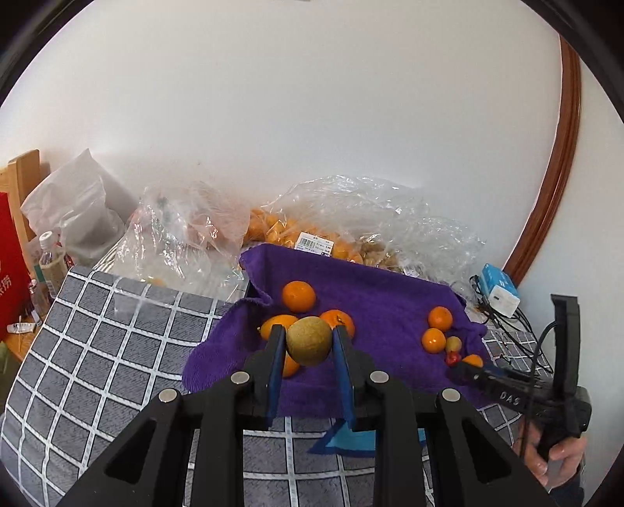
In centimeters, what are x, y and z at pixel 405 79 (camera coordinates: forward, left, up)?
(32.1, -18.6, 36.5)

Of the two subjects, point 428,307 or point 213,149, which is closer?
point 428,307

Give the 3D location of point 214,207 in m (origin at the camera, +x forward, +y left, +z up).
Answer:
(0.318, 0.134, 0.090)

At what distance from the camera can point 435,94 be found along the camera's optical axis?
333 mm

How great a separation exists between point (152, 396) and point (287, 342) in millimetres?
151

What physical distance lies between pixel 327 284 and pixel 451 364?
20.9 cm

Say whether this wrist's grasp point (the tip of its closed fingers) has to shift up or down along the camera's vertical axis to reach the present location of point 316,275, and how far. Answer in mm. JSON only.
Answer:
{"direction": "up", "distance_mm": 28}

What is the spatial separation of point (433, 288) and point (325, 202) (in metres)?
0.238

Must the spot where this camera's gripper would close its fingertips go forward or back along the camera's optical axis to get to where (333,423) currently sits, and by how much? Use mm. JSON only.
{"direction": "forward", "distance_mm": 54}

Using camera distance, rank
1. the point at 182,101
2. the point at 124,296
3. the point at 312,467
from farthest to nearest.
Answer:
the point at 182,101, the point at 124,296, the point at 312,467

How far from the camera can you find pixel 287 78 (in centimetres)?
32.4

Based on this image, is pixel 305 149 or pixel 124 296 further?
pixel 305 149

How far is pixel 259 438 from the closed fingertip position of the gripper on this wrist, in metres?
0.113

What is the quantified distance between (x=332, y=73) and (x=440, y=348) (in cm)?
47.6

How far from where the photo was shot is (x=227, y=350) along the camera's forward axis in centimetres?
17.6

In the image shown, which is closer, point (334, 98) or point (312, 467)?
point (312, 467)

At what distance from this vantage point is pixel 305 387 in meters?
0.172

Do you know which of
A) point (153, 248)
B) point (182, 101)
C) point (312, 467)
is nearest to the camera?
point (312, 467)

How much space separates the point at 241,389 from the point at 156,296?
21.8cm

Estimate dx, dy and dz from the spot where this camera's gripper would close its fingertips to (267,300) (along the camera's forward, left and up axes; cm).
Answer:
(11.5, 4.1, 0.4)

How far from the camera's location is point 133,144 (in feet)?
1.170

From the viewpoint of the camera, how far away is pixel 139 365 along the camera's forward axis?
17.1cm

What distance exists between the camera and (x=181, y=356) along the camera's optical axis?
0.644 feet

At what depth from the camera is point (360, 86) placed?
33.5 cm

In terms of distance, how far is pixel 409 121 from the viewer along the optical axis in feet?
1.216

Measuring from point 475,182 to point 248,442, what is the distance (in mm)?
628

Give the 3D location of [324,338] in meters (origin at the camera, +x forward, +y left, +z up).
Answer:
(0.111, -0.008, -0.032)
